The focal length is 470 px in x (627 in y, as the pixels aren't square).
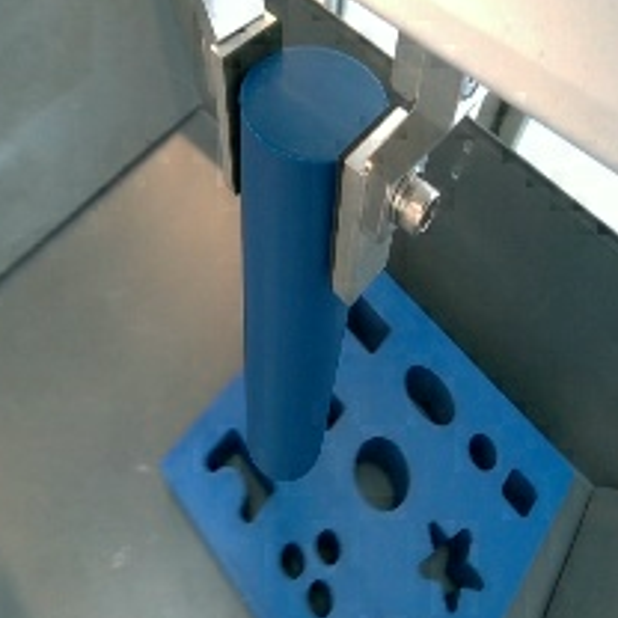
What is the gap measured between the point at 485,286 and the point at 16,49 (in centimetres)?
48.3

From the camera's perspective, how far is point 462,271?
16.87 inches

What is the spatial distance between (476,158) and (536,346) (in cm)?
13.2

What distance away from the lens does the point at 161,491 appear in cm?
38.2

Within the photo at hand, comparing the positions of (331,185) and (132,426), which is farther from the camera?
(132,426)

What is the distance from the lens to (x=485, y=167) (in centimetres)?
38.0

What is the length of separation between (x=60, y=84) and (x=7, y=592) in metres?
0.364

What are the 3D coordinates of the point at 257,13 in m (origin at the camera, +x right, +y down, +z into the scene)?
(-0.015, -0.062, 0.129)

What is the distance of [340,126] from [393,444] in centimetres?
27.9

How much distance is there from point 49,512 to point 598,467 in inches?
18.28

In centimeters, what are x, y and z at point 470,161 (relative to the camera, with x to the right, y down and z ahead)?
(13.2, -9.0, 38.5)

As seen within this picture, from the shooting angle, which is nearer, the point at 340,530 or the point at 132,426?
the point at 340,530

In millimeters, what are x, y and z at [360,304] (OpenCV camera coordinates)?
(46, -3, 421)

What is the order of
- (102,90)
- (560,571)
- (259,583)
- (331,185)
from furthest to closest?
(102,90)
(560,571)
(259,583)
(331,185)

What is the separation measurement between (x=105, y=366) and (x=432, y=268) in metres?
0.315

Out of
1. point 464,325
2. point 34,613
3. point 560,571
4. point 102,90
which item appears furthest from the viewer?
point 102,90

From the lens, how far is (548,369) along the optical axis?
1.343ft

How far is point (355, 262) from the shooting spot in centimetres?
12.8

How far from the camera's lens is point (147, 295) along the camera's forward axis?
1.486 feet

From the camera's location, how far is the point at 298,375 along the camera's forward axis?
6.70 inches

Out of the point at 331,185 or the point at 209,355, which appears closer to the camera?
the point at 331,185

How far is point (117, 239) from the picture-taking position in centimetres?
47.5

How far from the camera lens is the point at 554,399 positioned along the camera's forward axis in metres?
0.415
